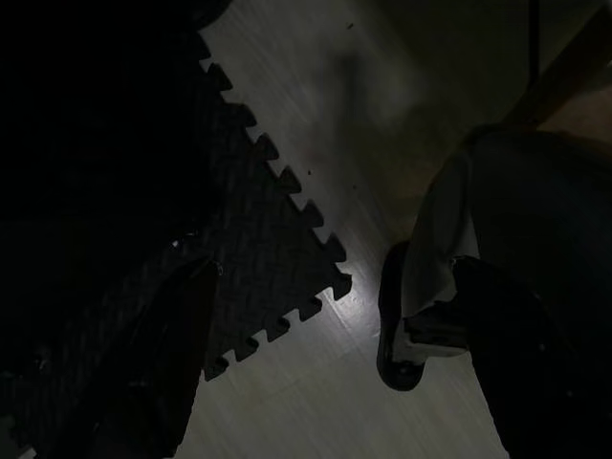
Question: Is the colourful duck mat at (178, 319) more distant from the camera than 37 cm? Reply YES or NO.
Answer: This photo doesn't show any colourful duck mat.

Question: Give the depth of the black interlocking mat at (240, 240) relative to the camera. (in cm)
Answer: About 57.0 cm.

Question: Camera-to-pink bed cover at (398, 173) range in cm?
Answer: I can't find the pink bed cover in this picture.

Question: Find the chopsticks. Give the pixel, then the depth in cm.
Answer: I can't spot any chopsticks.

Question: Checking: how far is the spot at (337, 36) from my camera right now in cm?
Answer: Around 56.3 cm.

